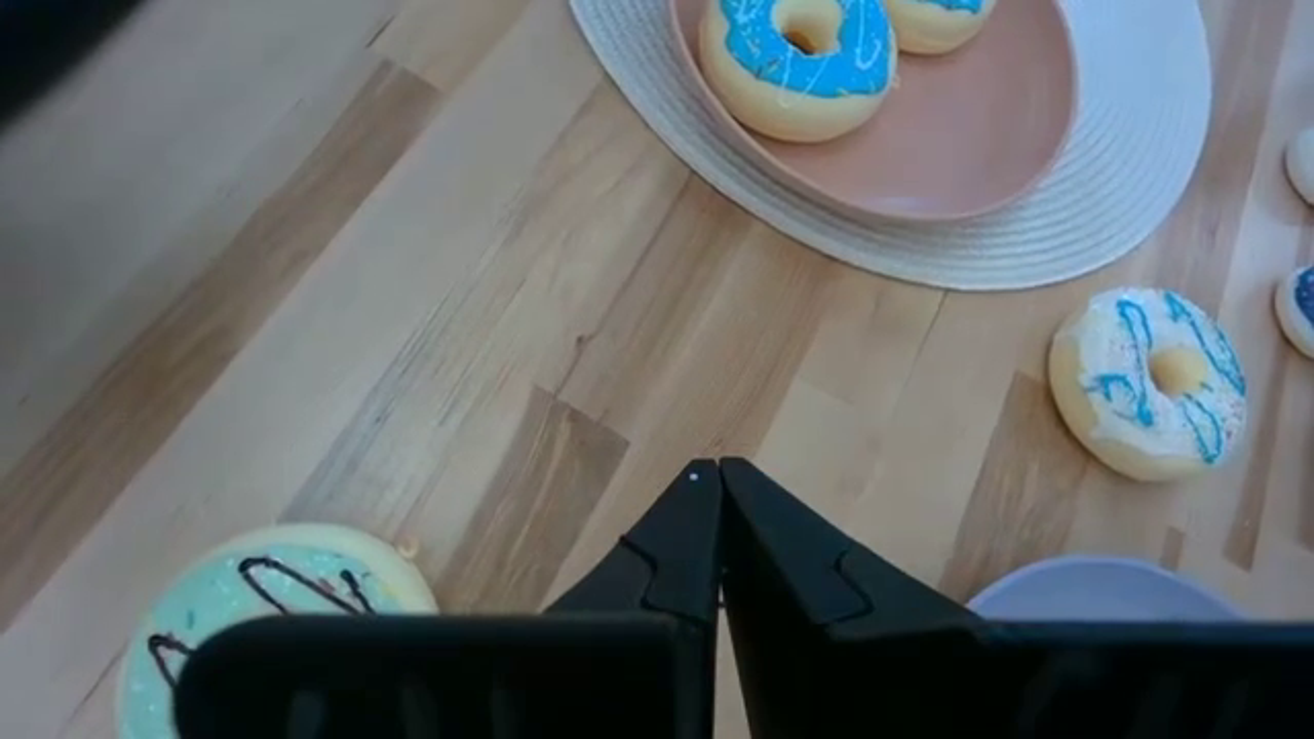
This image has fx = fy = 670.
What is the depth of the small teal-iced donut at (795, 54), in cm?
27.4
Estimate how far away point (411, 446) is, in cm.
22.6
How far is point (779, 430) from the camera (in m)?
0.257
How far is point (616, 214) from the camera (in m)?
0.266
